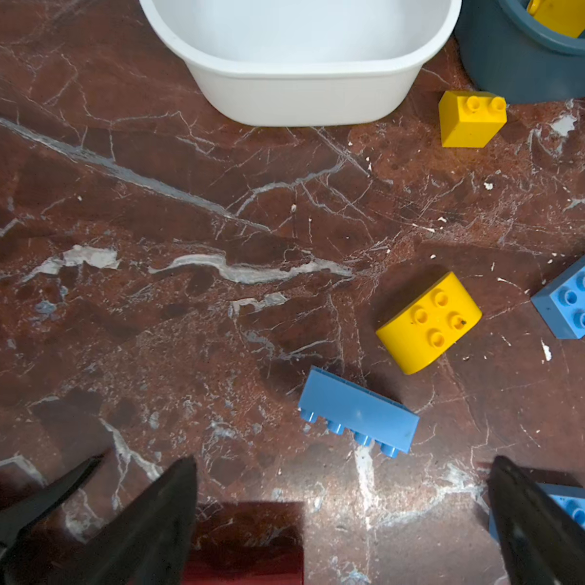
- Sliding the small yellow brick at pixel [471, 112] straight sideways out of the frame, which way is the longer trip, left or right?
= left
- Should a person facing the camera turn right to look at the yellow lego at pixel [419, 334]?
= no
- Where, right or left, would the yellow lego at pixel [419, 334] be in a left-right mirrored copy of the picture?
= left
